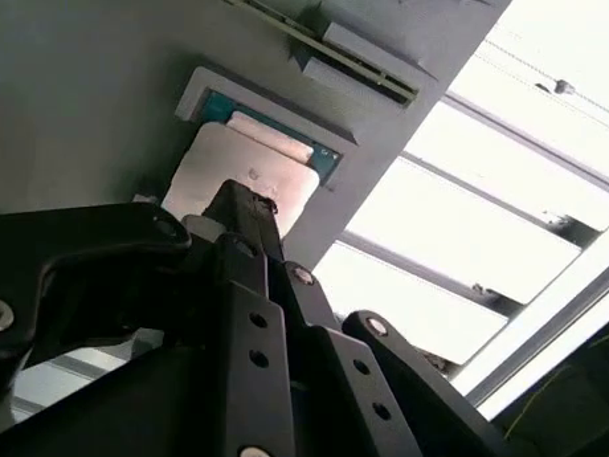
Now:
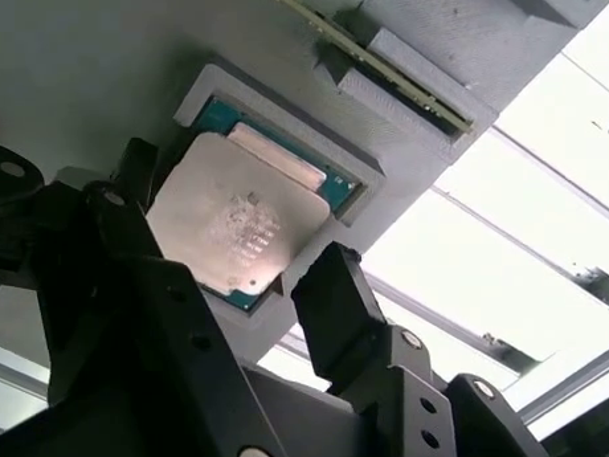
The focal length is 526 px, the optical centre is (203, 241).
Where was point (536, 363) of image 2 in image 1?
[523, 307]
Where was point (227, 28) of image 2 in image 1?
[211, 36]
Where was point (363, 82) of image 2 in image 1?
[324, 68]
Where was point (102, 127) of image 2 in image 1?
[116, 129]
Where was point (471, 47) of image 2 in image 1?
[417, 29]
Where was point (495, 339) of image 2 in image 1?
[484, 289]
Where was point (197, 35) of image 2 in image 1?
[188, 44]
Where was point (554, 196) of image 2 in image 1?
[514, 151]
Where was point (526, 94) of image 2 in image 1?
[474, 65]
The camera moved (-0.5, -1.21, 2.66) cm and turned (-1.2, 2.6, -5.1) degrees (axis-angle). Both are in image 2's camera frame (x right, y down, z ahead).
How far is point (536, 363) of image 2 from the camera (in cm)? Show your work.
In image 1: (523, 307)
Lens distortion: small
Corrected for the turn = (523, 307) rotated by (1.2, -2.6, 5.1) degrees = (484, 321)
Shift in x = 484 − 536 = -52 px
Pixels from centre = 484 − 203 = 281 px
Depth = (focal length × move right − pixels from centre × move ahead) / shift = (526 × (-0.5) − 281 × 2.66) / (-52) = (-263 − 747.46) / (-52) = -1010.46 / (-52) = 19.4 cm
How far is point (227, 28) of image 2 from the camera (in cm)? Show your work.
In image 1: (211, 36)
Lens distortion: small
Corrected for the turn = (211, 36) rotated by (1.2, -2.6, 5.1) degrees = (206, 24)
Shift in x = 206 − 227 = -21 px
Pixels from centre = 206 − 203 = 3 px
Depth = (focal length × move right − pixels from centre × move ahead) / shift = (526 × (-0.5) − 3 × 2.66) / (-21) = (-263 − 7.98) / (-21) = -270.98 / (-21) = 12.9 cm
